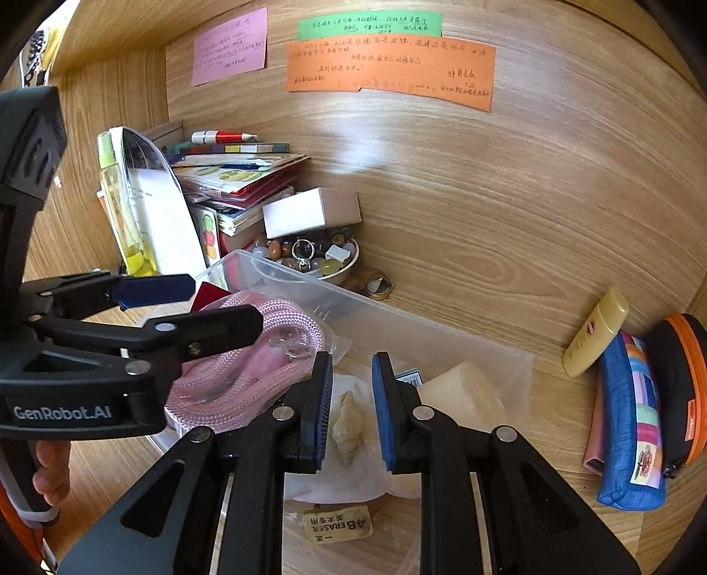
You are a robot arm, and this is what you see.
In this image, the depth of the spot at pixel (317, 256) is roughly 25.8 centimeters.
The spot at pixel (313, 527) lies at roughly 11.9 centimeters from the camera.
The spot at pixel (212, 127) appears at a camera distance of 30.1 centimeters.
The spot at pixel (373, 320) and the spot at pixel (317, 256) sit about 9.5 centimeters from each other.
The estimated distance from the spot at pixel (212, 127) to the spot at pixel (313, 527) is 45.4 centimeters.
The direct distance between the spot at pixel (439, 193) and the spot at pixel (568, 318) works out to 20.0 centimeters.
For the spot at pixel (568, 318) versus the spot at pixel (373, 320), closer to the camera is the spot at pixel (373, 320).
